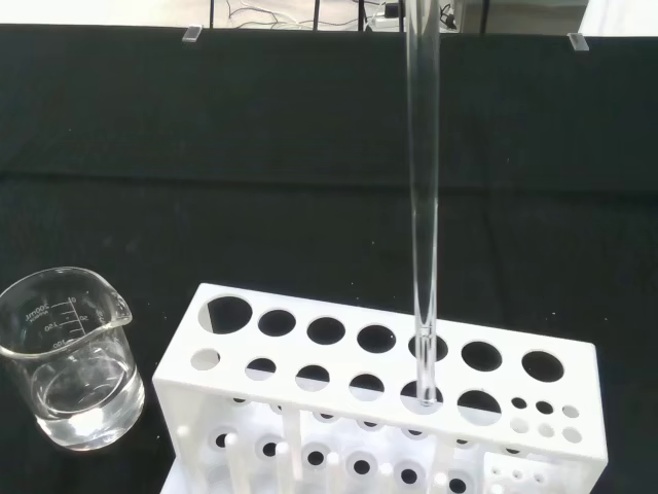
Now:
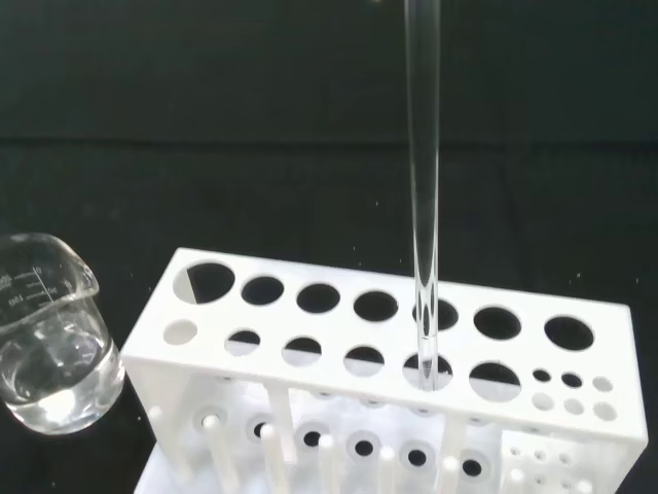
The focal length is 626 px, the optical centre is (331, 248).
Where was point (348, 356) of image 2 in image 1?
[352, 383]
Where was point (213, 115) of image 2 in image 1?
[222, 157]
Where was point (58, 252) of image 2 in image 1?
[95, 285]
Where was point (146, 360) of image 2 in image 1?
[176, 384]
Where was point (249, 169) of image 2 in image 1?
[256, 208]
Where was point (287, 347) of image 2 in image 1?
[299, 374]
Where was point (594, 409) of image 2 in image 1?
[563, 432]
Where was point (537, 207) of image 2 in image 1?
[518, 250]
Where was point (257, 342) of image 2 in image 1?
[273, 369]
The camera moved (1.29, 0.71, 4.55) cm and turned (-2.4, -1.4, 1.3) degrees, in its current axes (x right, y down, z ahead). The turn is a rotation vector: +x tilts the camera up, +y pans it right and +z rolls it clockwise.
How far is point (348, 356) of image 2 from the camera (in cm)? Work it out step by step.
Match in image 1: (352, 383)
Lens distortion: small
Without the rotation = (352, 383) rotated by (2.4, 1.4, -1.3) degrees = (370, 355)
Shift in x = 370 - 348 = 22 px
Pixels from centre = 370 - 331 = 39 px
Depth = (focal length * move right - pixels from centre * move ahead) / shift = (626 * 1.29 - 39 * 4.55) / 22 = (807.54 - 177.45) / 22 = 630.09 / 22 = 28.6 cm
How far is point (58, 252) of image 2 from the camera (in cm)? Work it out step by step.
Match in image 1: (95, 285)
Lens distortion: small
Without the rotation = (95, 285) rotated by (2.4, 1.4, -1.3) degrees = (113, 264)
Shift in x = 113 - 58 = 55 px
Pixels from centre = 113 - 331 = -218 px
Depth = (focal length * move right - pixels from centre * move ahead) / shift = (626 * 1.29 - (-218) * 4.55) / 55 = (807.54 - (-991.9)) / 55 = 1799.44 / 55 = 32.7 cm
